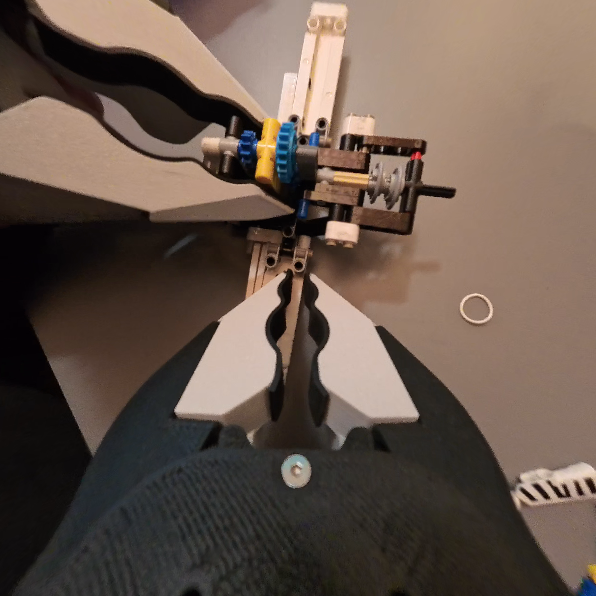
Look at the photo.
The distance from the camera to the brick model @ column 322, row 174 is 0.114 m.
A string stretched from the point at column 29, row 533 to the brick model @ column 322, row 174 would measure 0.254 m.
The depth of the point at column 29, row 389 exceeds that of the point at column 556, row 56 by 0.025 m.
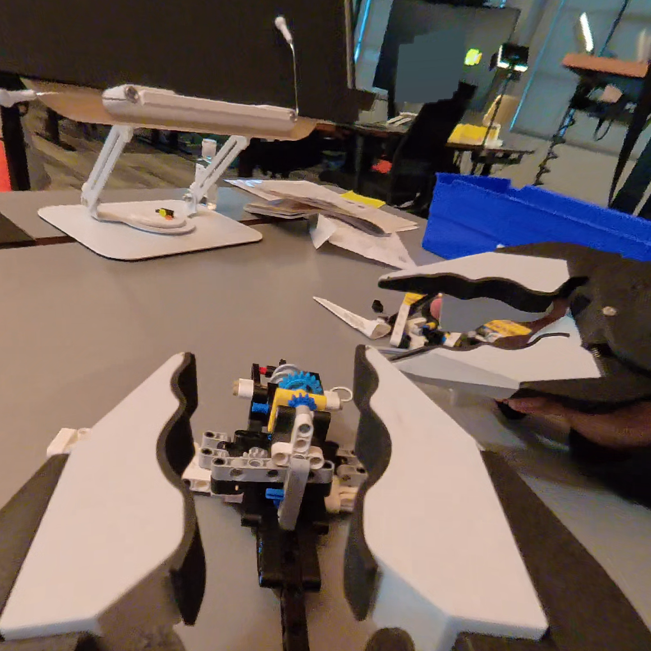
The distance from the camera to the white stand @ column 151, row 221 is 0.526 m.
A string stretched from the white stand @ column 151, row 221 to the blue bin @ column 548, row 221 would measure 0.467 m.
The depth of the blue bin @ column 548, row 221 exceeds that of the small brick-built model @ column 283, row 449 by 0.410 m.
